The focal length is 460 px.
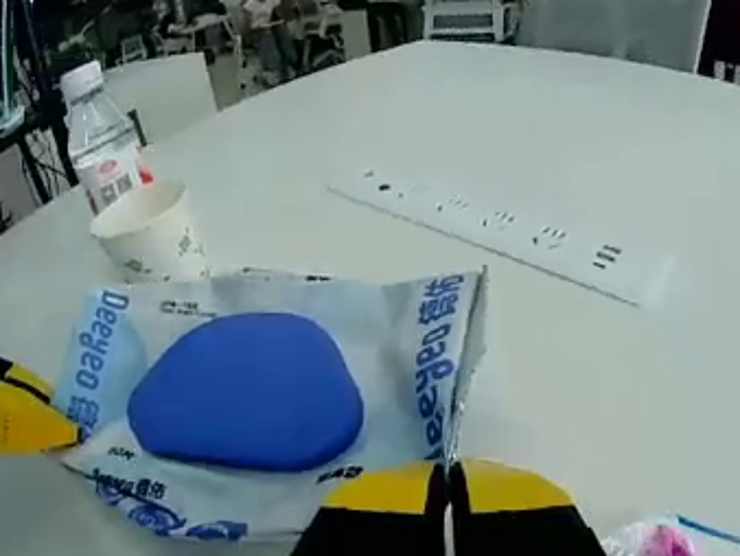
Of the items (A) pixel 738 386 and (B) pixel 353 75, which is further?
(B) pixel 353 75

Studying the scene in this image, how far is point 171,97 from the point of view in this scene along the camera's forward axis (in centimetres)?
214.8

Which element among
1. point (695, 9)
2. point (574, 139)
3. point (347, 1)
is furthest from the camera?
point (347, 1)

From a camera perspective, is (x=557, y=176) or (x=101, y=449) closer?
(x=101, y=449)

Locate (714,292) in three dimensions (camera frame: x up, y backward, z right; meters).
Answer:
(-0.011, -0.235, 0.216)

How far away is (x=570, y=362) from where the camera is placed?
225 mm

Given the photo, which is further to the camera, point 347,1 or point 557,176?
point 347,1

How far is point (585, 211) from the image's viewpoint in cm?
33.2

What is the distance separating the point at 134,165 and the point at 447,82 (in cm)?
52.7

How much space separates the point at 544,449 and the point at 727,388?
10.7cm

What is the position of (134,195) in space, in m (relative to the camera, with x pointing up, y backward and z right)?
(0.057, -0.305, -0.174)

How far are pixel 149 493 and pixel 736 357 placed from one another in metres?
0.31

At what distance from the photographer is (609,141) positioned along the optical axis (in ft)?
1.41

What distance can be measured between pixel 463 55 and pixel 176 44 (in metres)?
5.10

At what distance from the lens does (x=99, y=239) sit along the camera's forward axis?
10.14 inches

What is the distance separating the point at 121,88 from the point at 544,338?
8.141 feet

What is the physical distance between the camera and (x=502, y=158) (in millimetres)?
424

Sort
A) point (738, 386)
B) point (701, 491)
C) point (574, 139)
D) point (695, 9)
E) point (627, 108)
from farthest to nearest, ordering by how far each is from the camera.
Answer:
point (695, 9) > point (627, 108) > point (574, 139) > point (738, 386) > point (701, 491)

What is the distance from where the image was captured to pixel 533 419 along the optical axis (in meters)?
0.20

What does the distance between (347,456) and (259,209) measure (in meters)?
0.30

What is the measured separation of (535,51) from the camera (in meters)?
0.81

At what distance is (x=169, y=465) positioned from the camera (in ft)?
0.62

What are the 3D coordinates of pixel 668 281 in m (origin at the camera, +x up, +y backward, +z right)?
(-0.004, -0.253, 0.190)
